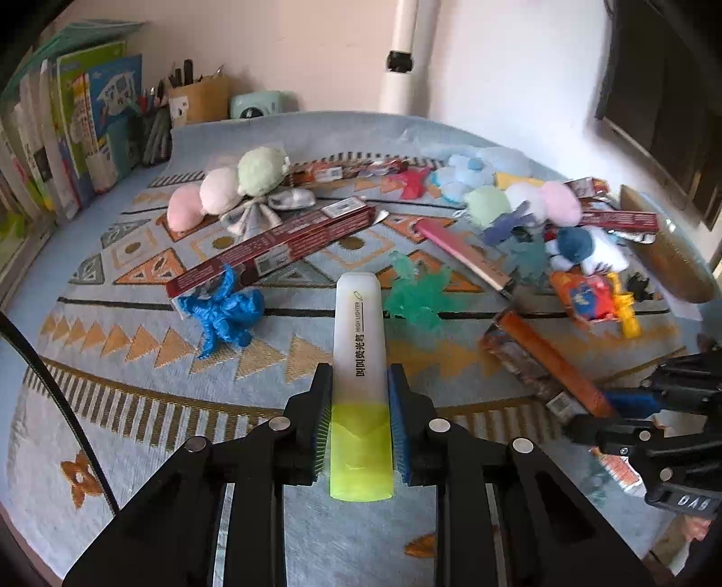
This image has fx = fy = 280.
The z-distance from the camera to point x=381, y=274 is 0.176 m.
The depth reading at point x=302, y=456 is 0.067 m.
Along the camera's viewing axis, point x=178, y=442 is 0.098 m out.
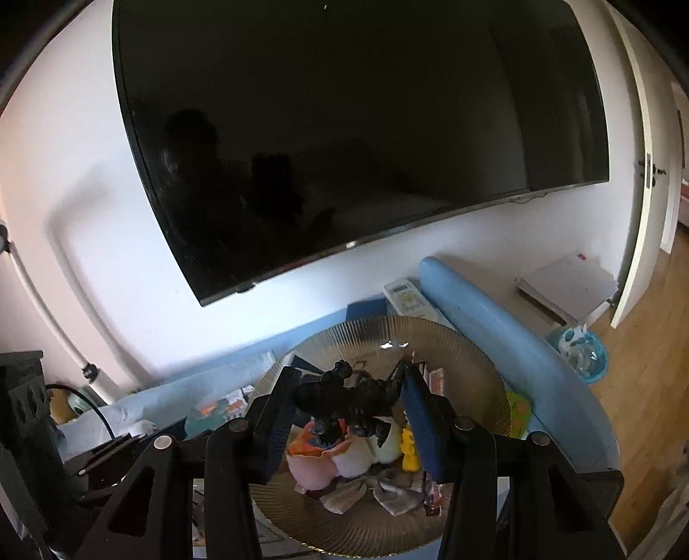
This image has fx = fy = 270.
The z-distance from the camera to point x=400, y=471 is 0.205 m.
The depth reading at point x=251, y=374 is 0.405 m.
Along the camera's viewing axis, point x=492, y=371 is 0.238 m out.
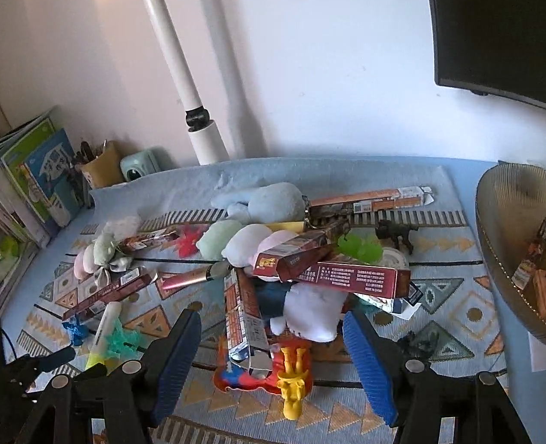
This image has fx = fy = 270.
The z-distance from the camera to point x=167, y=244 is 0.366 m.
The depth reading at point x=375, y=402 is 0.066 m.
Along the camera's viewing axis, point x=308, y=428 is 0.164 m out.
